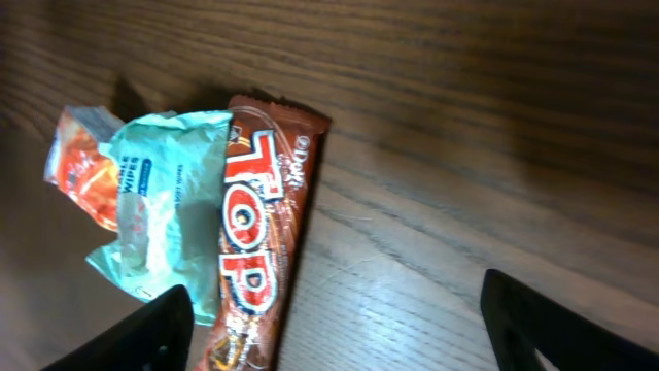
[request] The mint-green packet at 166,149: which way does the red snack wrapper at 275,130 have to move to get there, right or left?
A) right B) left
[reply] B
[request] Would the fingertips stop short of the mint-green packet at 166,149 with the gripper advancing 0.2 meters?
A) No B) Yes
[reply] A
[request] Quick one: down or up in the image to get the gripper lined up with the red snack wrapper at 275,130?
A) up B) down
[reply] A
